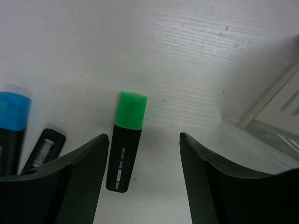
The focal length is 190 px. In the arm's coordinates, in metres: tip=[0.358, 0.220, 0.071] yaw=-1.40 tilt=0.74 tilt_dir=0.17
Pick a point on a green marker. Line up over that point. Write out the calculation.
Green marker: pixel (125, 158)
Where the gripper would land: (145, 126)
Offset right in the image ≈ -0.019 m
Offset up in the image ≈ -0.029 m
Image right, in the arm's axes = (cos(yaw), sin(yaw)) = (cos(-1.40), sin(-1.40)) = (0.170, -0.985)
Image up, in the arm's axes = (-sin(yaw), cos(yaw)) = (0.985, 0.170)
Move = offset right · image right + offset up · image up = -0.019 · (0.170, -0.985) + (-0.029) · (0.985, 0.170) = (-0.032, 0.014) m
Target = tip + move = (0.358, 0.220) + (-0.032, 0.014) = (0.326, 0.234) m
Distance to move = √((-0.032)² + 0.014²) = 0.035 m
Lined up before the move (within 0.02 m)? 0.035 ≥ 0.02, so no
